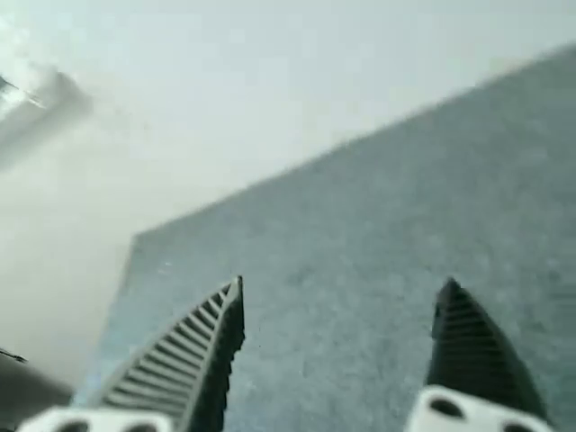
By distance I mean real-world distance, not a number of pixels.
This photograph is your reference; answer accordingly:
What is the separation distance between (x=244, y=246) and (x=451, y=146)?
0.871ft

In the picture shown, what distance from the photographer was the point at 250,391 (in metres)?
0.370

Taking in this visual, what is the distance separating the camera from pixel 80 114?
0.513 m

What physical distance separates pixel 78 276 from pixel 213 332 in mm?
760

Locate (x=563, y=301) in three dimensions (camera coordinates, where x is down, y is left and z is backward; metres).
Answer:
(0.058, -0.193, -0.282)

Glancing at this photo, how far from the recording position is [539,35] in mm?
433

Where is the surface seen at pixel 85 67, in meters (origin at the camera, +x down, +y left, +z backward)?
(-0.172, 0.232, -0.470)

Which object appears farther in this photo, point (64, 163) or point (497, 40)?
point (64, 163)

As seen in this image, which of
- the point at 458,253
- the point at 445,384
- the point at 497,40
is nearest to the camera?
the point at 445,384

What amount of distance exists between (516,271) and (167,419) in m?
0.311

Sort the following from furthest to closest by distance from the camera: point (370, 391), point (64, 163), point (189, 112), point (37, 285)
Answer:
point (37, 285)
point (64, 163)
point (189, 112)
point (370, 391)

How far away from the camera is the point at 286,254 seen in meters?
0.459

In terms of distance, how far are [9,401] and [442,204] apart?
1227mm

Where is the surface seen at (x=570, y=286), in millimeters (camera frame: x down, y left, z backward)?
(49, -200, -286)

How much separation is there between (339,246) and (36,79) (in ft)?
1.278

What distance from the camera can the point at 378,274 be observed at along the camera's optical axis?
0.377 meters

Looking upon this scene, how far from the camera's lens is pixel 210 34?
441mm

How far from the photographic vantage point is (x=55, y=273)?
2.470ft

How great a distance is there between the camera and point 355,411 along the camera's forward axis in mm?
309

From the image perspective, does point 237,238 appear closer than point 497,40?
No

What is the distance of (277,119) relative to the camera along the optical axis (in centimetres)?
51.3

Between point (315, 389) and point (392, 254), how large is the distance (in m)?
0.139

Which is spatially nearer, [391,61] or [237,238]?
[391,61]
